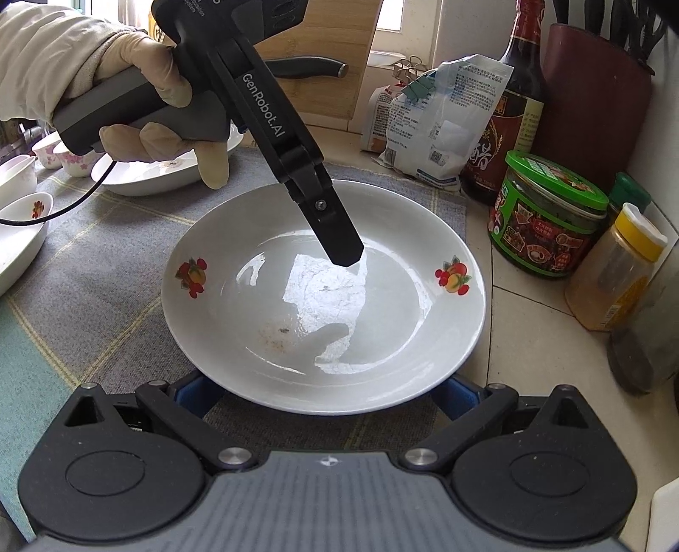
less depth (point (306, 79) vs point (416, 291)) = point (416, 291)
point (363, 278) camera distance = 0.182 meters
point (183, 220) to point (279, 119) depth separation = 0.143 meters
